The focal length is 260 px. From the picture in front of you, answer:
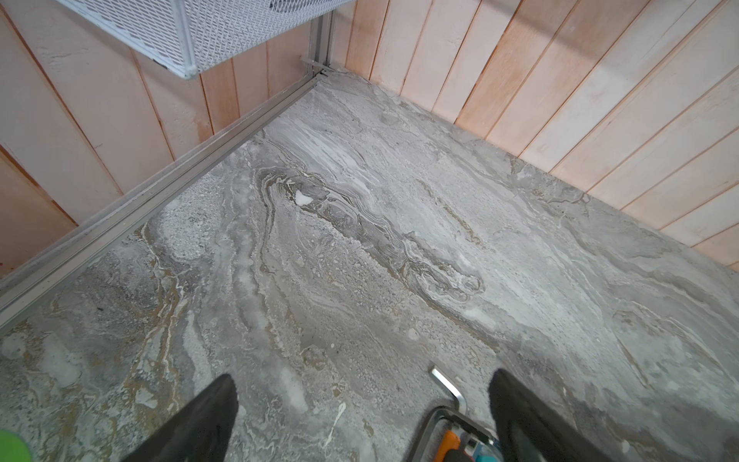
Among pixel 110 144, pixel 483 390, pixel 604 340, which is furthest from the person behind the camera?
pixel 604 340

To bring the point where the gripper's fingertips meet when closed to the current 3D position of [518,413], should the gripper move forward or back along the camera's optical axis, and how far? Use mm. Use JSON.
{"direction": "back", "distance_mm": 18}

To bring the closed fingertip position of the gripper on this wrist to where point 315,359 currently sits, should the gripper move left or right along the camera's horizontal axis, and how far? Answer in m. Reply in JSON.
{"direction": "left", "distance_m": 0.039}

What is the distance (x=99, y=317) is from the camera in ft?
0.641

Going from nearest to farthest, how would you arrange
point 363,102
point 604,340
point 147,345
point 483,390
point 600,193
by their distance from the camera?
point 147,345, point 483,390, point 604,340, point 363,102, point 600,193

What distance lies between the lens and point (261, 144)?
1.083ft

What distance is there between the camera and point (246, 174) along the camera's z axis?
300 mm

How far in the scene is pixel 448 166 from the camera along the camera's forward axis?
15.89 inches

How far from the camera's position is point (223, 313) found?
217 mm

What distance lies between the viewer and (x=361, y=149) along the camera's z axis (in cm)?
37.4

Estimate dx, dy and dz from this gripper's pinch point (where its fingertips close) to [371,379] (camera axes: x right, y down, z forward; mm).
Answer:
(8, 60, 124)

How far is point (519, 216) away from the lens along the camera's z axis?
0.380 m

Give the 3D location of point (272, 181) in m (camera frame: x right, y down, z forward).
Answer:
(-0.105, -0.061, 0.304)

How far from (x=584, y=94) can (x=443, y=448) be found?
505 millimetres

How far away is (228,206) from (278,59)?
29.5cm

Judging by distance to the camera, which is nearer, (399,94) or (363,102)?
(363,102)

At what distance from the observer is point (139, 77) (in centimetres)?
26.1

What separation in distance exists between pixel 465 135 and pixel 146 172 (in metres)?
0.480

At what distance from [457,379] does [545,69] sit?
1.478 ft

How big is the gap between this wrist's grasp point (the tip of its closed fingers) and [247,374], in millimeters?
145

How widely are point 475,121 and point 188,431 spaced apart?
55.4cm

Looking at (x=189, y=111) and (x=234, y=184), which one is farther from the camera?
(x=189, y=111)

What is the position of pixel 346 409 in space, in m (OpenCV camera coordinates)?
(-0.013, 0.125, 0.202)

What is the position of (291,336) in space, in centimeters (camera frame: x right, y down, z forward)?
(-6.1, 7.9, 22.1)

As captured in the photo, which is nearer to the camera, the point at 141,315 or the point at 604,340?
the point at 141,315

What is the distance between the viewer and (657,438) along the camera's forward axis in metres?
0.252

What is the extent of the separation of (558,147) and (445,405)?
0.465 meters
